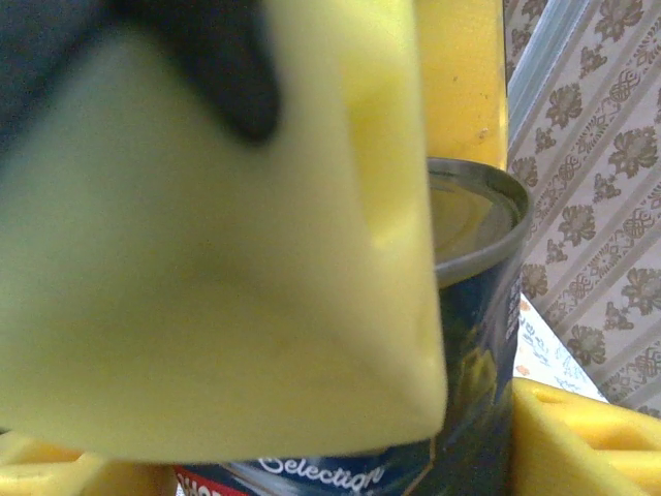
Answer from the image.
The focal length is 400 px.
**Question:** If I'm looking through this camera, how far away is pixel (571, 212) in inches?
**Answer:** 25.9

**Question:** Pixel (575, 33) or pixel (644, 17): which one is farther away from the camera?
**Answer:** pixel (575, 33)

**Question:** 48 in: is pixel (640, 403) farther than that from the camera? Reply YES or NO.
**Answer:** NO

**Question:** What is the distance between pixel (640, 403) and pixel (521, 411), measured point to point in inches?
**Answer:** 26.5

